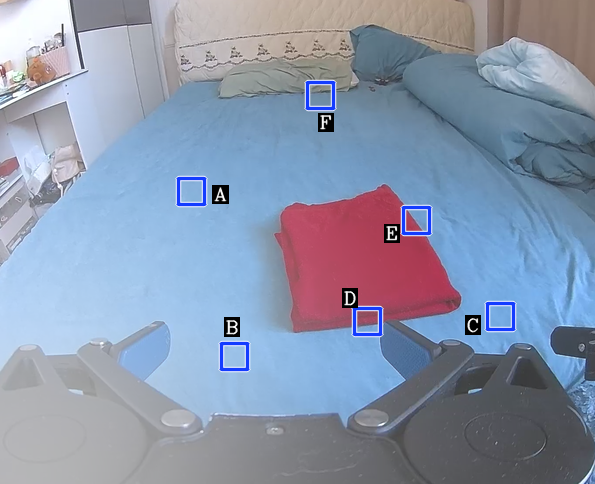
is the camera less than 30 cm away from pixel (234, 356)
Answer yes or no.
No.
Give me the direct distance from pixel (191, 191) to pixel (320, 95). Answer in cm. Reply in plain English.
I'd say 92.3 cm.
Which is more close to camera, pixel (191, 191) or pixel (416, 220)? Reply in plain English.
Looks like pixel (416, 220).
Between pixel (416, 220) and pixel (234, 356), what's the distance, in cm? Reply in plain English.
Somewhere around 40.4 cm.
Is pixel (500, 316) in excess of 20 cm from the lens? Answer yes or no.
Yes.
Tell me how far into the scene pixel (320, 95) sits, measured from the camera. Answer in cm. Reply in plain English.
Depth: 136.1 cm.
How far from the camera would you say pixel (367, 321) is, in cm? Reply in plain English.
The depth is 39.2 cm.
